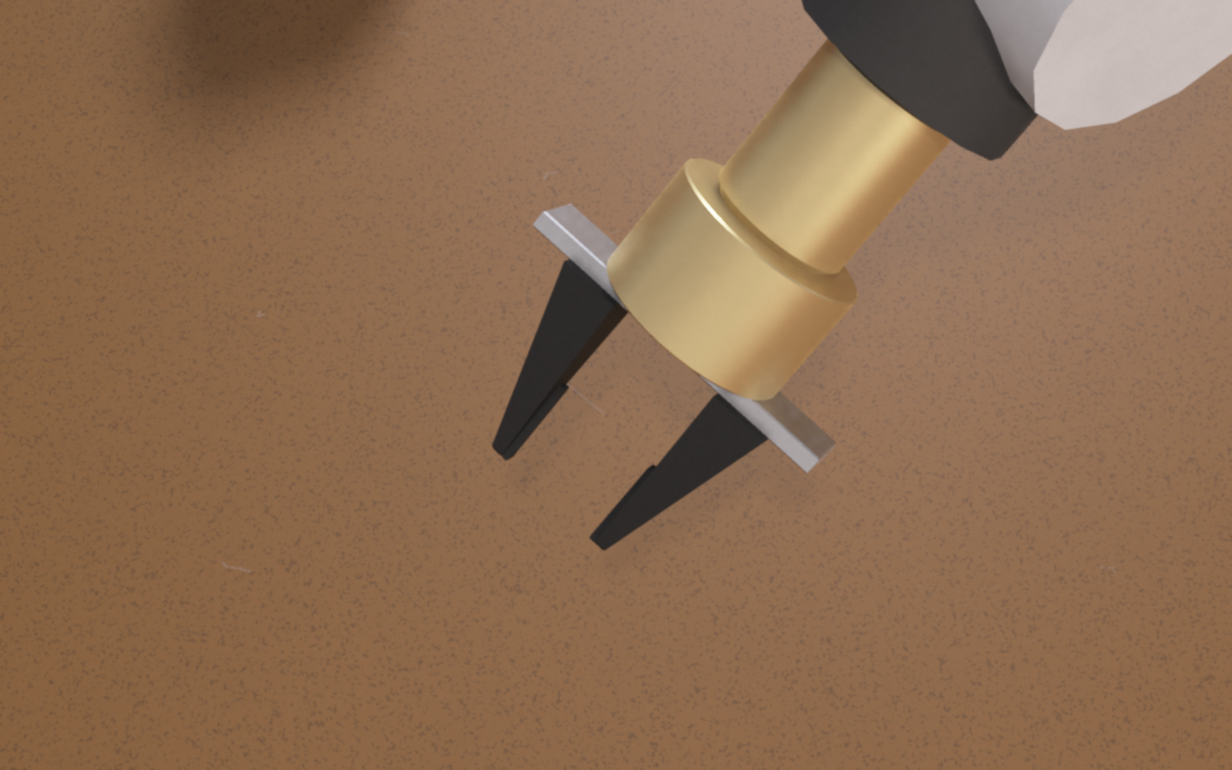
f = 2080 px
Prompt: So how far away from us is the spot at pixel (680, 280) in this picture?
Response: 0.567 m

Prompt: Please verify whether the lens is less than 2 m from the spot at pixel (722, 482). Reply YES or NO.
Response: YES

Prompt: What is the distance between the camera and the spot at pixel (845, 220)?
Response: 0.565 m

